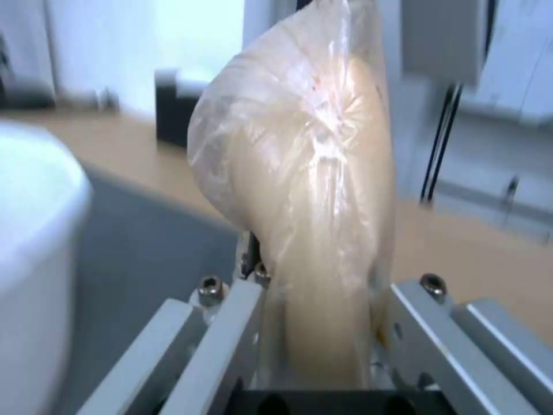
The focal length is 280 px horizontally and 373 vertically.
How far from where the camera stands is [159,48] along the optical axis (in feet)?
1.998

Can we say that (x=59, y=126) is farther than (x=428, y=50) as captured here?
No

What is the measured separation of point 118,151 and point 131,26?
1.107 feet

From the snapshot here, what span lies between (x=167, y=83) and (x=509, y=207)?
2.961 metres

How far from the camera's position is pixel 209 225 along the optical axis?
0.290m

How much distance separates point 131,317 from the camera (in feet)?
0.626

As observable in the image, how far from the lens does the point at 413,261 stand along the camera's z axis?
0.322m

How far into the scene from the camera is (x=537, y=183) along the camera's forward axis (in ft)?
7.668

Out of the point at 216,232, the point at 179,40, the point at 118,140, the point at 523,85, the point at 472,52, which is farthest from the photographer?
the point at 523,85

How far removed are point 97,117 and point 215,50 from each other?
24.1cm

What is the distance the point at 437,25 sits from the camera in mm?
1352

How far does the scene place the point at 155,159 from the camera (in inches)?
15.69

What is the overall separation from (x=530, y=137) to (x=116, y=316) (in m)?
3.036

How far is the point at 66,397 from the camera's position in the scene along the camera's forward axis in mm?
148

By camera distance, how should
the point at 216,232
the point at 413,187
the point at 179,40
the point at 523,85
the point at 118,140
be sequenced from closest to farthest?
the point at 216,232 < the point at 118,140 < the point at 179,40 < the point at 523,85 < the point at 413,187

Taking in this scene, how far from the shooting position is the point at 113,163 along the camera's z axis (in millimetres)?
371

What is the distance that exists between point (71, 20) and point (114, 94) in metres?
0.165

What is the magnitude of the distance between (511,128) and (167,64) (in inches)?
107.99

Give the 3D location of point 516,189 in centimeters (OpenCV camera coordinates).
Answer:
(205.3, -15.1, 240.0)

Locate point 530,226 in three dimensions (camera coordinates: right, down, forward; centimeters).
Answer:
(215.4, 8.6, 238.8)

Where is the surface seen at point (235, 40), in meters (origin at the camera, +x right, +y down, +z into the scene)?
(-0.085, -0.255, 0.553)

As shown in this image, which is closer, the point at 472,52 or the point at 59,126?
the point at 59,126

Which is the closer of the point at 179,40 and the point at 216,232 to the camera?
the point at 216,232
